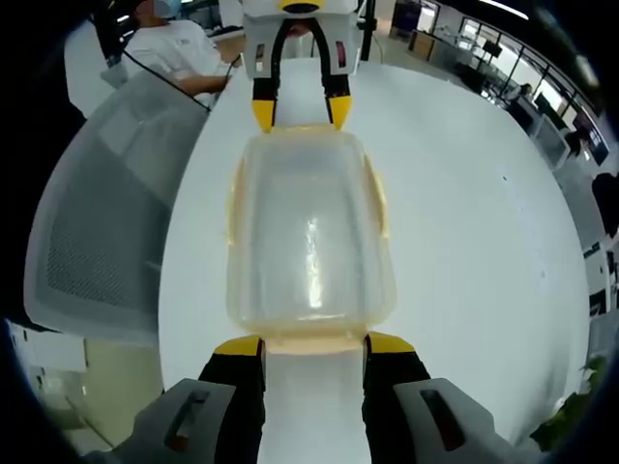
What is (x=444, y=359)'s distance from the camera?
16.1 centimetres

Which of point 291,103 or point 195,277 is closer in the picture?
point 195,277

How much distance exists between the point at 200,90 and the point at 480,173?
834 mm

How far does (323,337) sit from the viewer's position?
11.4 cm

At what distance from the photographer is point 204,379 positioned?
5.7 cm

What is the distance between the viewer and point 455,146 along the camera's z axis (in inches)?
11.60

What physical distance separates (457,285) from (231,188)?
0.300 metres

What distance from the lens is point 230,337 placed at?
0.568 ft

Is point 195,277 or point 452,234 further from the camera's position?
point 452,234

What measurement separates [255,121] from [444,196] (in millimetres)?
321

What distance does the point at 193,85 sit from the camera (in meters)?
0.475

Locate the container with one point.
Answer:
(309, 242)

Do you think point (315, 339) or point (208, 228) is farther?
point (208, 228)

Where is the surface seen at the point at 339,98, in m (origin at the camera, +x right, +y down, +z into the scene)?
(0.024, -0.128, 0.154)

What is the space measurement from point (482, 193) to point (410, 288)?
0.752 feet

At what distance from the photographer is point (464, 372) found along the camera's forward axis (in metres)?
0.151

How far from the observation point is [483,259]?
0.678ft

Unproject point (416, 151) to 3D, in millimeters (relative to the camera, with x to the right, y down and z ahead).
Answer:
(165, -140, 277)
